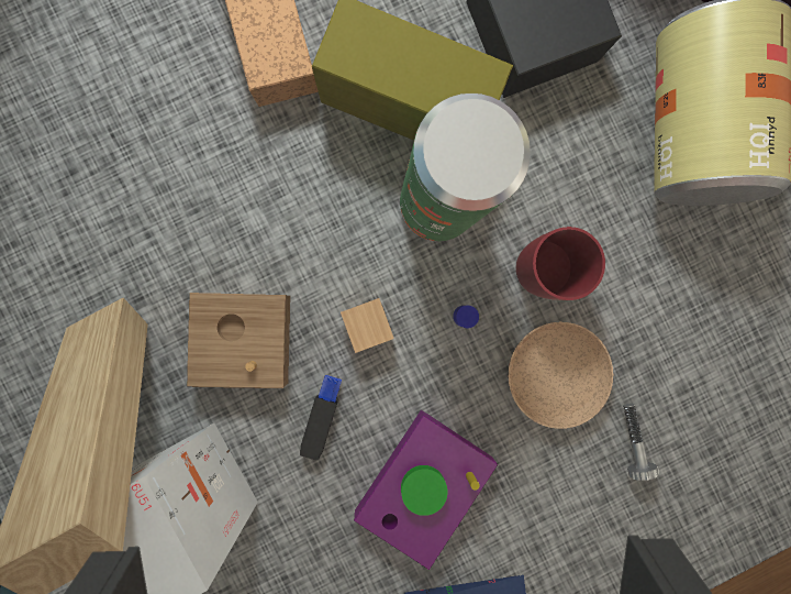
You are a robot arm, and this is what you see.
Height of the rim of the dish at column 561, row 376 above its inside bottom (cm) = 1.1
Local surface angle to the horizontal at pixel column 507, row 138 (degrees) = 0
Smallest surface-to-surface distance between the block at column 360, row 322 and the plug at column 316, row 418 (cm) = 2.2
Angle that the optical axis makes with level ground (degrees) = 88
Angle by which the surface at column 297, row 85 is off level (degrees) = 90
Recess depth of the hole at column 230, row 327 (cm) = 0.6
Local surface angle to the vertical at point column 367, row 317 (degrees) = 90
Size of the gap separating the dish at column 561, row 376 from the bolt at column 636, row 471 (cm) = 1.4
